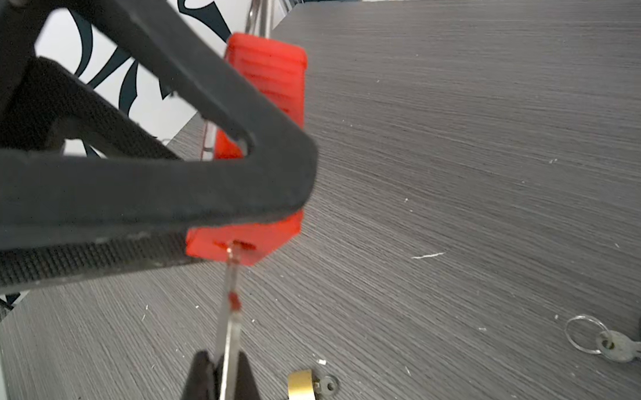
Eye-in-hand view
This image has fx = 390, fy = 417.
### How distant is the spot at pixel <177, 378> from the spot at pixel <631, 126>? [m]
0.425 m.

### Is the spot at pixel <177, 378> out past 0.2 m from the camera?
Yep.

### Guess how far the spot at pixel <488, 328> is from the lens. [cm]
31.7 cm.

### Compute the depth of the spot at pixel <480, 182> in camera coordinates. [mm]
385 mm.

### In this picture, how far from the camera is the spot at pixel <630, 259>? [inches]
12.6 in.

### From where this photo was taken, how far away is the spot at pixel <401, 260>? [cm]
36.4 cm.

